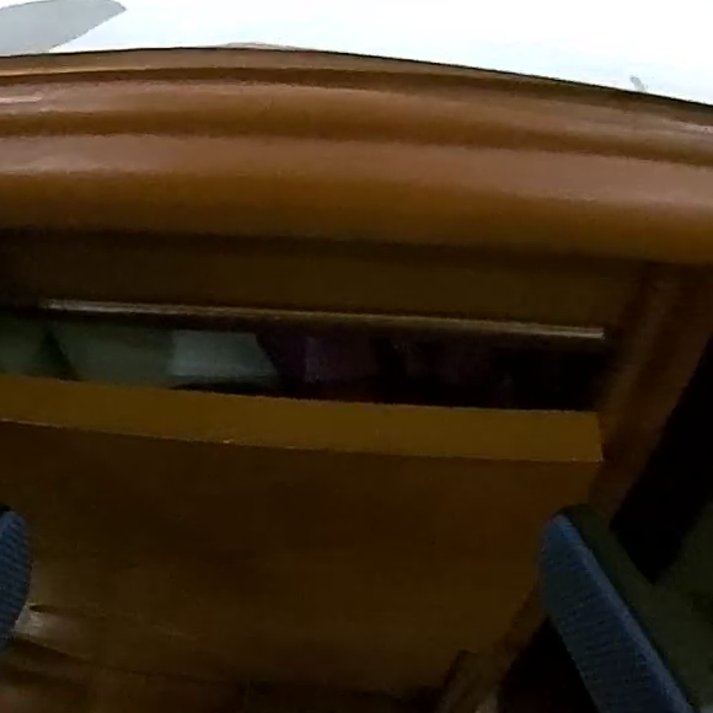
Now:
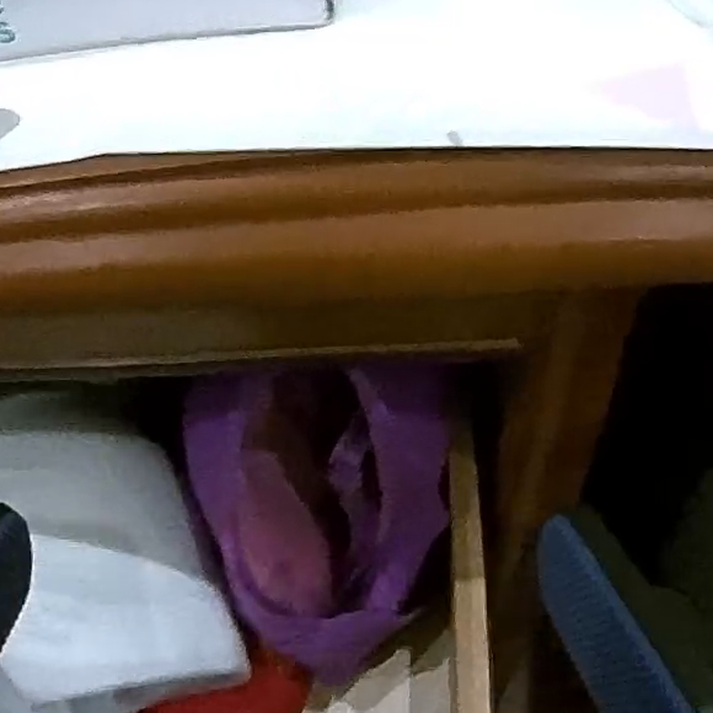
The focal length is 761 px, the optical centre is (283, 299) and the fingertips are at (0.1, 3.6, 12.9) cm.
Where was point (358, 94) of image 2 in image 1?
[518, 31]
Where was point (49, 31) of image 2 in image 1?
out of view
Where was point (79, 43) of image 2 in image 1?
out of view
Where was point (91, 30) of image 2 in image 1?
out of view
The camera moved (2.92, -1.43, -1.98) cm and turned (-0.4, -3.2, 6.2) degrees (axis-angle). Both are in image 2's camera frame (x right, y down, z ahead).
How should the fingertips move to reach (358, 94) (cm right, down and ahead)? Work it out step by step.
Match in image 1: (518, 31)
Lens distortion: large, but it mostly cancels out here
With the camera's turn undone = (518, 31) rotated by (0.4, 3.2, -6.2) degrees = (534, -7)
Parallax in x = 534 - 358 = 176 px
Pixels from centre = 534 - 283 = 251 px
Depth = (focal length · move right - pixels from centre · move ahead) / parallax = (761 · 2.92 - 251 · (-1.98)) / 176 = (2222.12 - (-496.98)) / 176 = 2719.1 / 176 = 15.4 cm
Right of the camera = (x - centre x) · depth / focal length = (358 - 283) · 15.4 / 761 = 1.5 cm
Down from the camera = (y - centre y) · depth / focal length = (94 - 299) · 15.4 / 761 = -4.1 cm
From the fingertips = (right, down, depth) - fingertips = (1.5, -4.1, 15.4) - (0.1, 3.6, 12.9) = (1.4, -7.7, 2.5) cm
Between the fingers? no
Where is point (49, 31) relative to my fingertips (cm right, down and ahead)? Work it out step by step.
Match in image 1: out of view, so can't triangulate
Depth ≈ 17.8 cm
Right of the camera ≈ -5.9 cm
Down from the camera ≈ -6.8 cm
From the fingertips = (right, down, depth) - fingertips = (-5.9, -6.8, 17.8) - (0.1, 3.6, 12.9) = (-6.0, -10.4, 4.9) cm
Between the fingers? no
